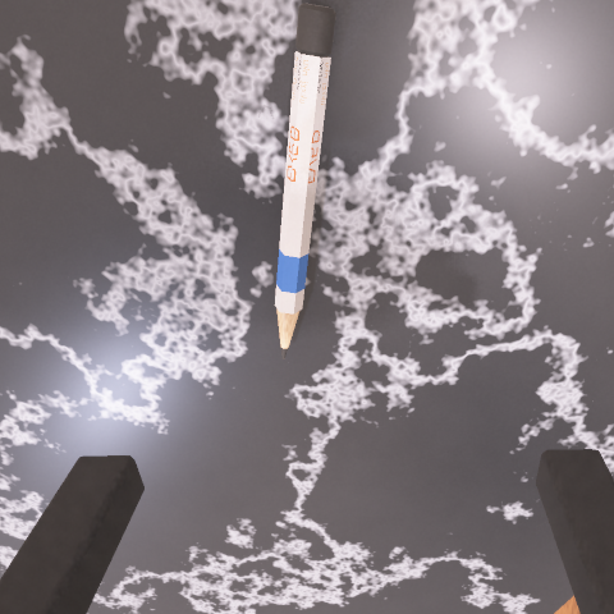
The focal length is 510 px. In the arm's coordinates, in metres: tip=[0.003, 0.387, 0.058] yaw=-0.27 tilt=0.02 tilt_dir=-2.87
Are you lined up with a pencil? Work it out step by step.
Pencil: pixel (302, 160)
Where the gripper would land: (351, 311)
Error right in the image: about -0.011 m
Error up in the image: about 0.056 m
Image right, in the arm's axes = (cos(yaw), sin(yaw)) = (cos(-0.27), sin(-0.27)) = (0.964, -0.267)
Image up, in the arm's axes = (-sin(yaw), cos(yaw)) = (0.267, 0.964)
Move = error right * image right + error up * image up = -0.011 * (0.964, -0.267) + 0.056 * (0.267, 0.964) = (0.004, 0.057) m
Target = tip + move = (0.003, 0.387) + (0.004, 0.057) = (0.007, 0.444) m
Distance to move = sqrt(0.004^2 + 0.057^2) = 0.057 m
Lined up (within 0.02 m)? 0.057 >= 0.02, so no
